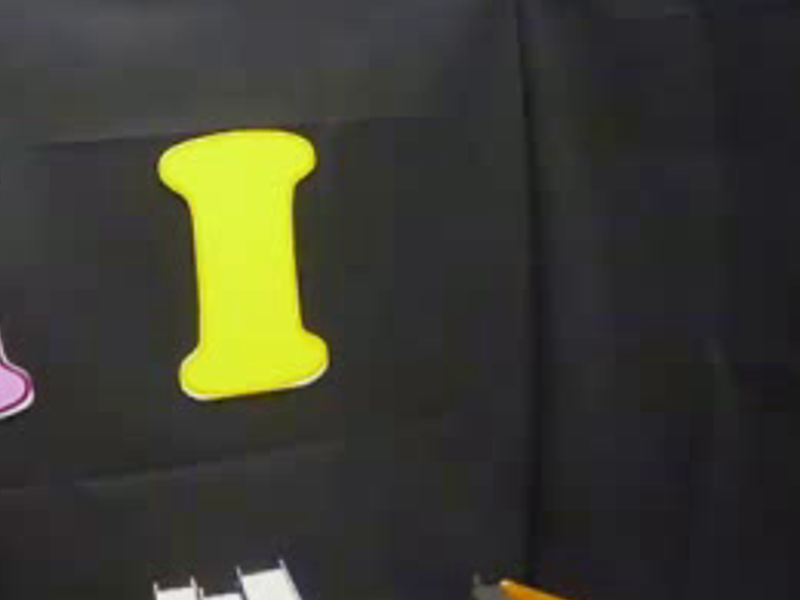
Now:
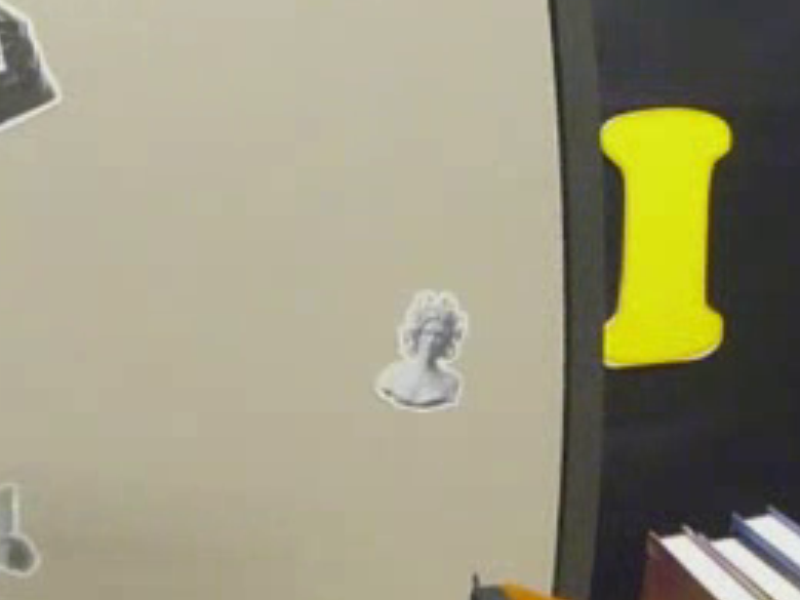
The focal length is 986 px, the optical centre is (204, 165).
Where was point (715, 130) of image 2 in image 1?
[295, 149]
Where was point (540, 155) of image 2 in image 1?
out of view
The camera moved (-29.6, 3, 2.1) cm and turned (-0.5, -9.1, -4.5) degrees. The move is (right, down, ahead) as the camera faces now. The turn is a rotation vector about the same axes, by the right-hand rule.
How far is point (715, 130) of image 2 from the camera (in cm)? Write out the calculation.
In image 1: (295, 149)
Lens distortion: too large to triangulate
Depth by eye ≈ 96.8 cm
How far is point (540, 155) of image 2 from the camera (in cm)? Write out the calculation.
In image 1: out of view, so can't triangulate
Depth by eye ≈ 37.8 cm
